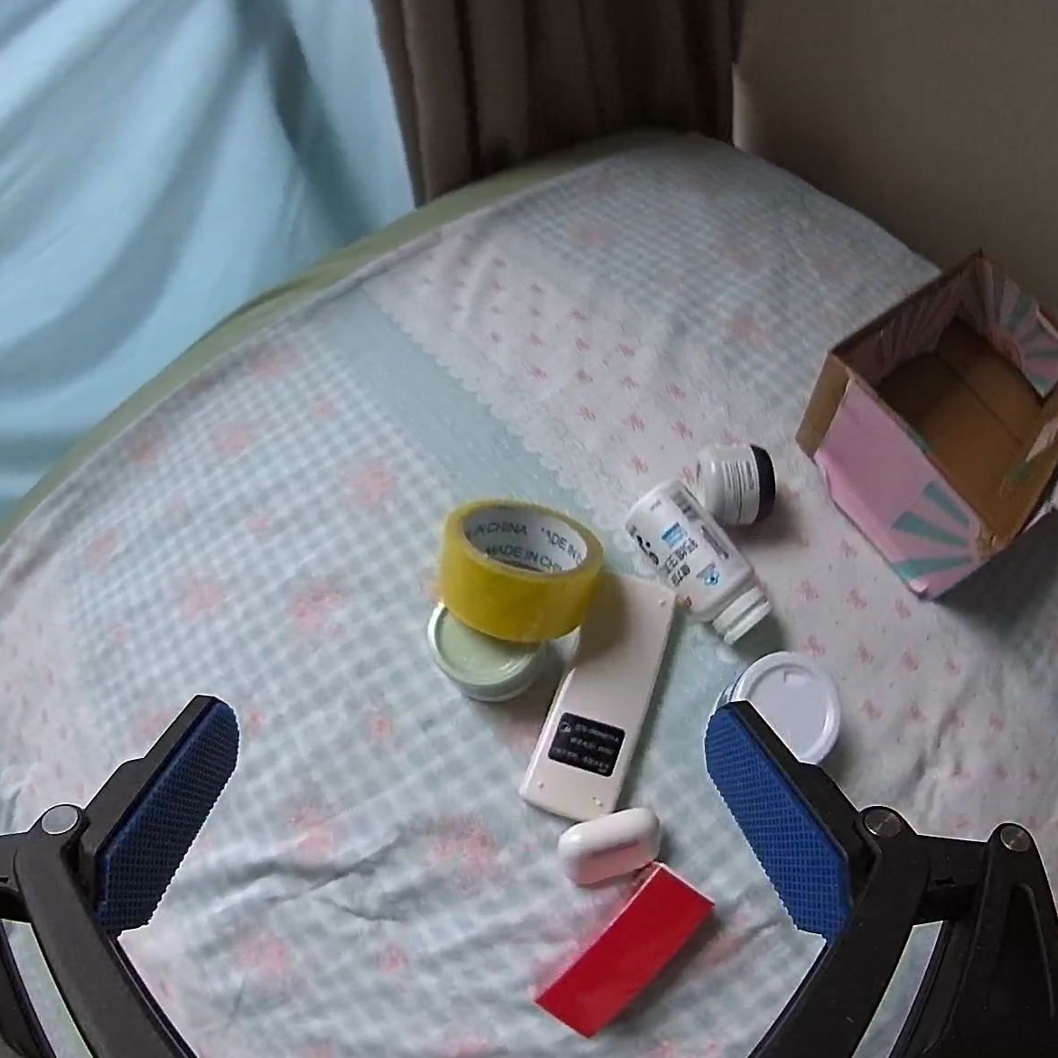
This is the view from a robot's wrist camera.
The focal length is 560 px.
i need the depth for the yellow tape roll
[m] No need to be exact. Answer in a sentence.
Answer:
The distance between the camera and the yellow tape roll comes out to 0.30 m.
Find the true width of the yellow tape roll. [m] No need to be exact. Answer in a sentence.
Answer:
A grasp on the yellow tape roll requires a jaw opening of about 0.09 m.
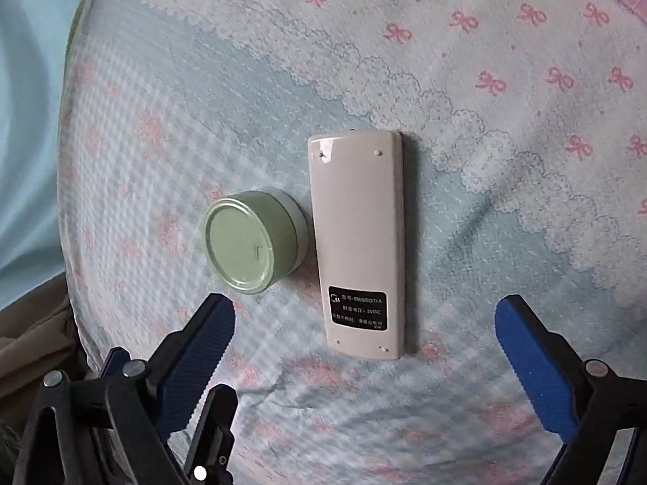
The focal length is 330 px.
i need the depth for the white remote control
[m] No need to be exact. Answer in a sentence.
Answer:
The distance between the camera and the white remote control comes out to 0.19 m.
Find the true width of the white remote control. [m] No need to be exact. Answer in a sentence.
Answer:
A grasp on the white remote control requires a jaw opening of about 0.06 m.
